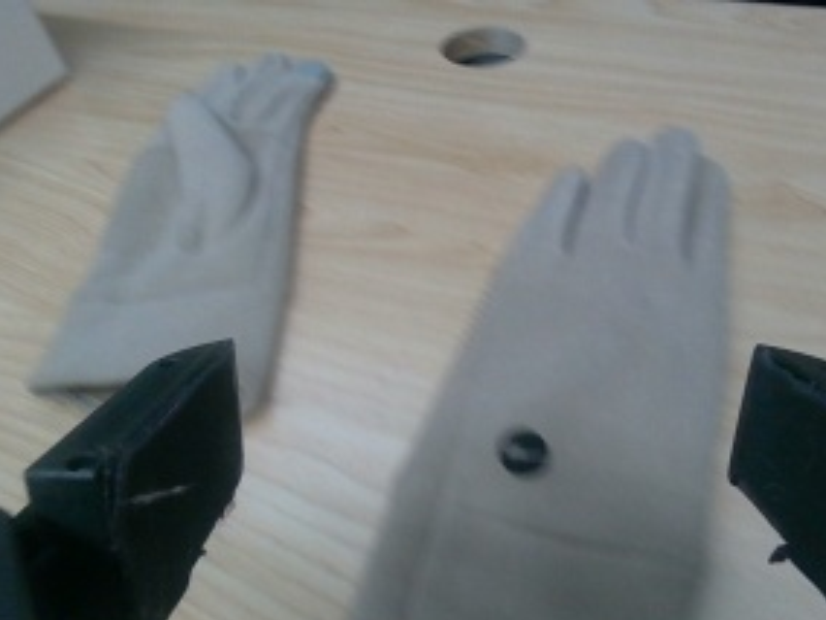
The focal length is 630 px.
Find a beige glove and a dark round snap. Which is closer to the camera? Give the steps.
Beige glove: at (530, 589), depth ≈ 16.5 cm
Dark round snap: at (522, 446), depth ≈ 18.6 cm
Compare the depths: 16.5 < 18.6
Answer: beige glove
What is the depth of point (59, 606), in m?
0.066
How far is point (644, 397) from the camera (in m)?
0.193
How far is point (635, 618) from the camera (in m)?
0.158
